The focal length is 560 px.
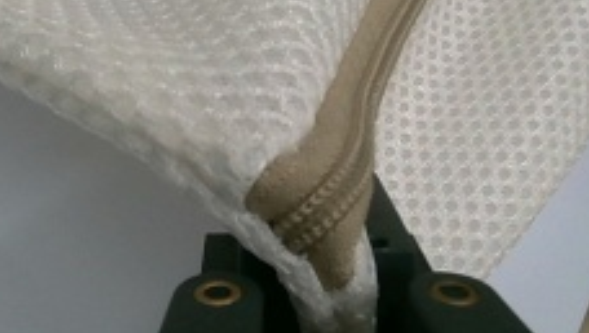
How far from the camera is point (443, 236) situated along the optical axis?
0.107 meters

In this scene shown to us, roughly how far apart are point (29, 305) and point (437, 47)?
0.336ft

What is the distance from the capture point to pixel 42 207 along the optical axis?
10.8 cm

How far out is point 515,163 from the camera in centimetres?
11.4

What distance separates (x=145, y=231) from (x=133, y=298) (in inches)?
0.56

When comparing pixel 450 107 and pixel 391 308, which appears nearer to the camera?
pixel 391 308

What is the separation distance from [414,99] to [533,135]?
25 millimetres

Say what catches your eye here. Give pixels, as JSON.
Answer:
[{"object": "mesh", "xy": [125, 6]}, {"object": "zipper", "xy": [370, 96]}]

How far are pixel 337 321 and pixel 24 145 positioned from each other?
0.075m

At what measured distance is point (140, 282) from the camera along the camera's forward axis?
0.109m

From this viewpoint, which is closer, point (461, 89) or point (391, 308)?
point (391, 308)

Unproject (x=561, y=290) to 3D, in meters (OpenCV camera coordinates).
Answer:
(0.071, 0.033, 0.156)

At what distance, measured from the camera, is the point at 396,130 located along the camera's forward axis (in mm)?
116

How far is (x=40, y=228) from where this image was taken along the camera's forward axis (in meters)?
0.106

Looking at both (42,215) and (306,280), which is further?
(42,215)

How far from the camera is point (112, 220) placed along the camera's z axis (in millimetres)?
112

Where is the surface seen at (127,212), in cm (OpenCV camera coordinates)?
(-3.5, 1.0, 11.4)

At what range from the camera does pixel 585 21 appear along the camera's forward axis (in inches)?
5.69
